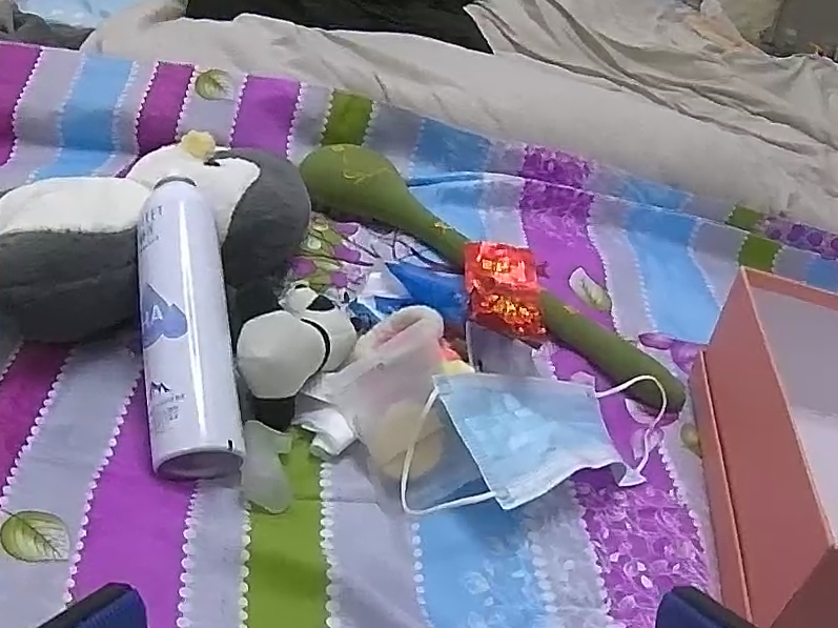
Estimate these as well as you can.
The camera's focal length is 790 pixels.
### Suppose the image is cut in two down the middle and only the left piece is saved. Is the grey-and-white penguin plush at (111, 235) in the saved piece?
yes

### Seen from the camera, does reaching the grey-and-white penguin plush at (111, 235) from its left put the hand between the shiny red packet at (503, 287) and the grey-and-white penguin plush at (111, 235)?
no

### To bring the shiny red packet at (503, 287) toward the small black-and-white plush at (301, 345), should the gripper drag it rightward in the image?
no

### To set a cup at the far left of the pair in the image, next to which object should it go, the blue face mask or the small black-and-white plush at (301, 345)?
the small black-and-white plush

